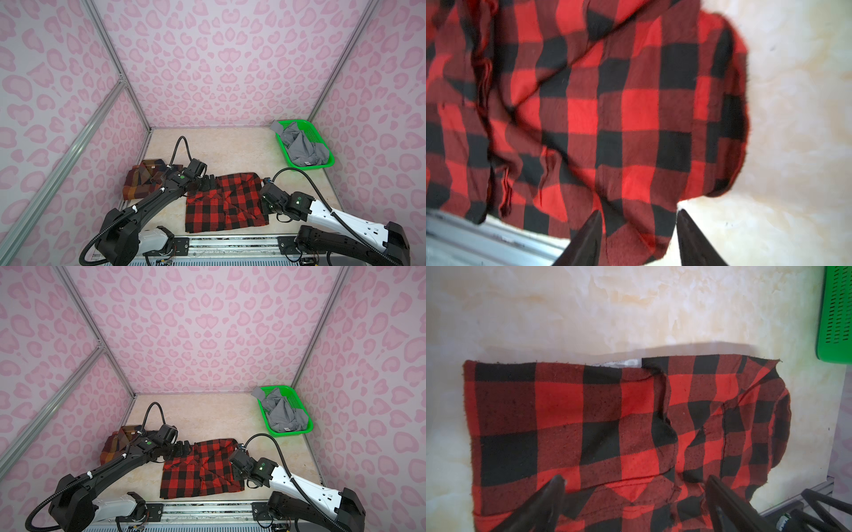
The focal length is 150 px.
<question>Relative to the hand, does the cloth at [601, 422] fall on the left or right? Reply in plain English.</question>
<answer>The cloth at [601, 422] is positioned to the gripper's left.</answer>
